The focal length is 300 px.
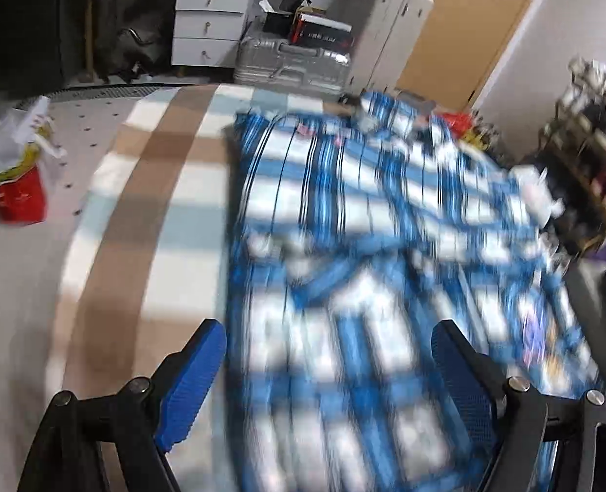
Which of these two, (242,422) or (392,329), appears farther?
(392,329)

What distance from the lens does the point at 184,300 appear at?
19.6 cm

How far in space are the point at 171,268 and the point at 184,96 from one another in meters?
0.270

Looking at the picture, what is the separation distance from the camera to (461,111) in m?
1.926

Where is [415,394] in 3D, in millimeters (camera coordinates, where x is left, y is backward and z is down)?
(-80, -189, 110)

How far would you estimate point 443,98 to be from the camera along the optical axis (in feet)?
6.100

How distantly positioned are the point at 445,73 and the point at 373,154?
195.7cm

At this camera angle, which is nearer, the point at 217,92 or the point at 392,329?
the point at 392,329

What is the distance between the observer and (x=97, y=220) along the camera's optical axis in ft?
0.688

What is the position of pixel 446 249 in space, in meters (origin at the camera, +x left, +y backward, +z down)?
(-0.152, -0.293, 0.004)

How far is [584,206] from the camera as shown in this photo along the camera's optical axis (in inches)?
36.46

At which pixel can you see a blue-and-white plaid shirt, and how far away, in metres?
(376,254), 0.262 metres

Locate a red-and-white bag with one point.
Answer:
(15,175)

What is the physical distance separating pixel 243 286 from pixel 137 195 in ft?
0.437

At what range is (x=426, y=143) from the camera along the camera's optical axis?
0.408 metres

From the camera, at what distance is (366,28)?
1.025 m

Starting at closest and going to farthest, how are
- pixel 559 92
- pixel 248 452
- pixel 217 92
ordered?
pixel 248 452 → pixel 217 92 → pixel 559 92

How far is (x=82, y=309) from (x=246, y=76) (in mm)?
1096

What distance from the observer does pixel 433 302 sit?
244mm
